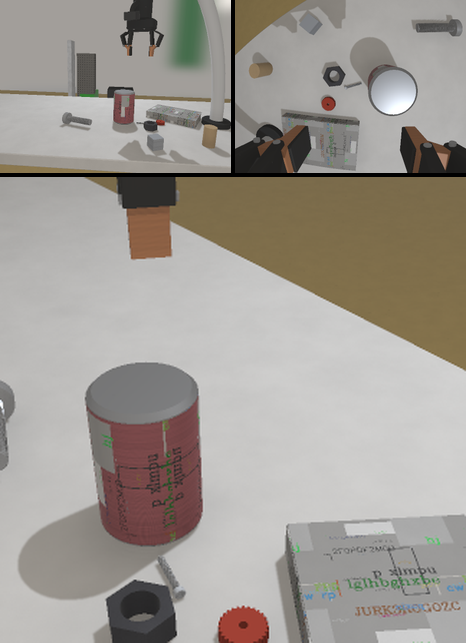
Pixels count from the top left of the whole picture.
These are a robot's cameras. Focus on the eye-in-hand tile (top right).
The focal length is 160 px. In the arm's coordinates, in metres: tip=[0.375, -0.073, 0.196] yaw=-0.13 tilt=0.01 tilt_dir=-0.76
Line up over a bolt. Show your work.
Bolt: pixel (352, 85)
Going straight down, the gripper lands at: (362, 85)
Offset right in the picture: about -0.020 m
Offset up in the picture: about -0.001 m
Picture right, in the arm's axes = (cos(yaw), sin(yaw)) = (cos(-0.13), sin(-0.13)) = (0.992, -0.130)
Picture up, in the arm's axes = (-sin(yaw), cos(yaw)) = (0.130, 0.992)
Move = offset right * picture right + offset up * picture up = -0.020 * (0.992, -0.130) + (-0.001) * (0.130, 0.992) = (-0.020, 0.002) m
Target = tip + move = (0.375, -0.073) + (-0.020, 0.002) = (0.355, -0.071) m
Length of the move = sqrt((-0.020)^2 + 0.002^2) = 0.02010 m
Lined up already (within 0.02 m)? 0.02010 >= 0.02, so no
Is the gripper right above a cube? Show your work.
Cube: pixel (310, 24)
Going straight down, the gripper lands at: (362, 85)
Offset right in the picture: about -0.100 m
Offset up in the picture: about 0.128 m
Picture right, in the arm's axes = (cos(yaw), sin(yaw)) = (cos(-0.13), sin(-0.13)) = (0.992, -0.130)
Picture up, in the arm's axes = (-sin(yaw), cos(yaw)) = (0.130, 0.992)
Move = offset right * picture right + offset up * picture up = -0.100 * (0.992, -0.130) + 0.128 * (0.130, 0.992) = (-0.083, 0.140) m
Target = tip + move = (0.375, -0.073) + (-0.083, 0.140) = (0.292, 0.067) m
Length of the move = sqrt((-0.083)^2 + 0.140^2) = 0.163 m
Lined up (within 0.02 m)? 0.163 >= 0.02, so no
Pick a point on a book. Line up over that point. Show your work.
Book: pixel (328, 140)
Going straight down, the gripper lands at: (362, 85)
Offset right in the picture: about -0.076 m
Offset up in the picture: about -0.117 m
Picture right, in the arm's axes = (cos(yaw), sin(yaw)) = (cos(-0.13), sin(-0.13)) = (0.992, -0.130)
Picture up, in the arm's axes = (-sin(yaw), cos(yaw)) = (0.130, 0.992)
Move = offset right * picture right + offset up * picture up = -0.076 * (0.992, -0.130) + (-0.117) * (0.130, 0.992) = (-0.091, -0.106) m
Target = tip + move = (0.375, -0.073) + (-0.091, -0.106) = (0.284, -0.179) m
Length of the move = sqrt((-0.091)^2 + (-0.106)^2) = 0.140 m
Lined up already (within 0.02 m)? 0.140 >= 0.02, so no
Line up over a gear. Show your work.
Gear: pixel (327, 105)
Going straight down, the gripper lands at: (362, 85)
Offset right in the picture: about -0.076 m
Offset up in the picture: about -0.040 m
Picture right, in the arm's axes = (cos(yaw), sin(yaw)) = (cos(-0.13), sin(-0.13)) = (0.992, -0.130)
Picture up, in the arm's axes = (-sin(yaw), cos(yaw)) = (0.130, 0.992)
Move = offset right * picture right + offset up * picture up = -0.076 * (0.992, -0.130) + (-0.040) * (0.130, 0.992) = (-0.081, -0.030) m
Target = tip + move = (0.375, -0.073) + (-0.081, -0.030) = (0.294, -0.103) m
Length of the move = sqrt((-0.081)^2 + (-0.030)^2) = 0.086 m
Lined up already (within 0.02 m)? 0.086 >= 0.02, so no
